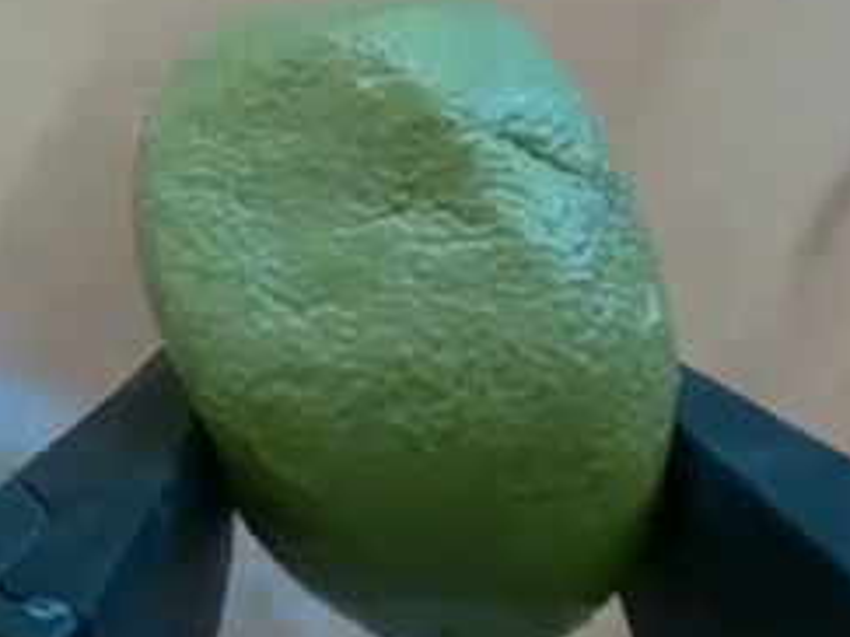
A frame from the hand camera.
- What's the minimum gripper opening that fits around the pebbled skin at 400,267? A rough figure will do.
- 37 mm.
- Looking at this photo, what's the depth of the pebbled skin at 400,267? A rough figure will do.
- 84 mm.
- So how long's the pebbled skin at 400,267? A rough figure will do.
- 54 mm.
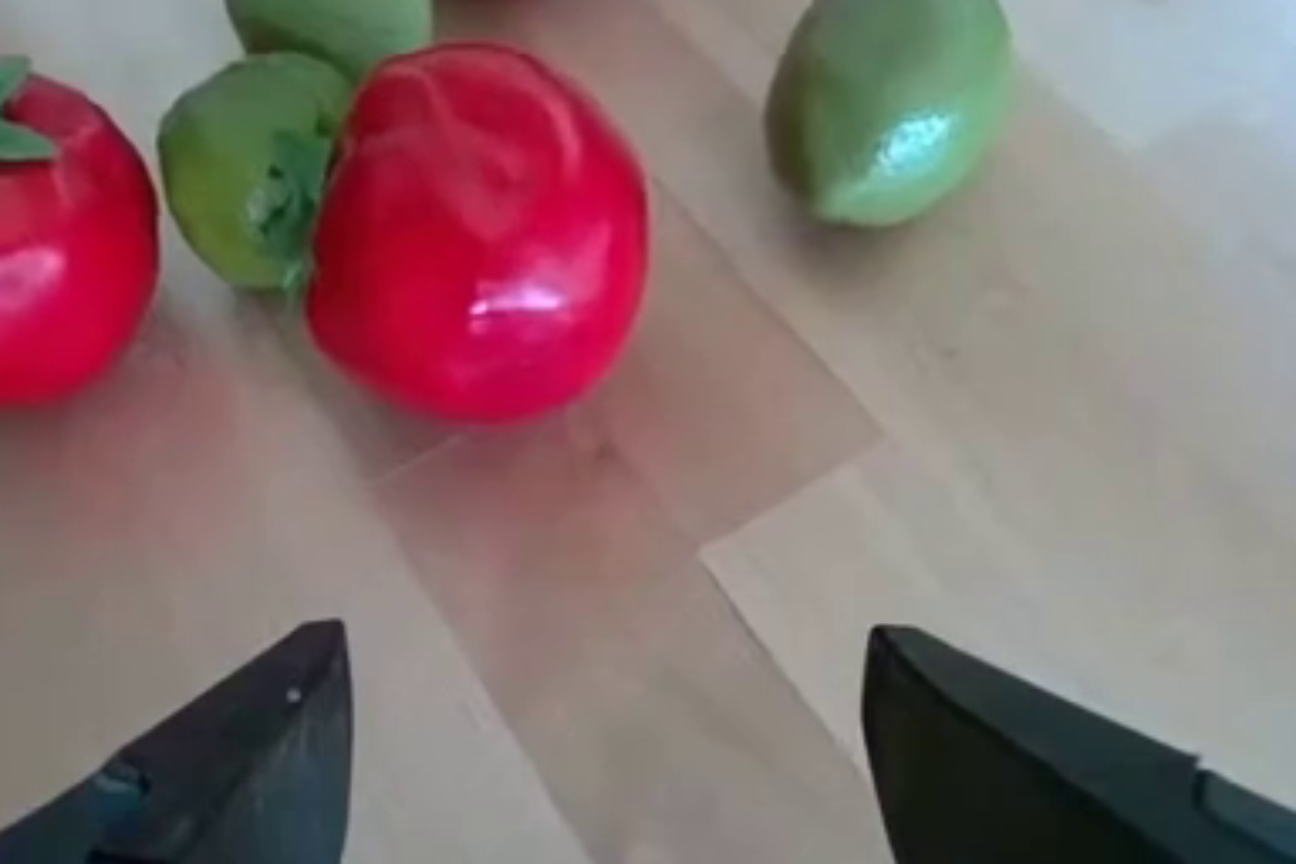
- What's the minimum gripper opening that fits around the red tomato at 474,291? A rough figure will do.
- 57 mm.
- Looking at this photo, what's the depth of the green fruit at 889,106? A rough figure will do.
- 218 mm.
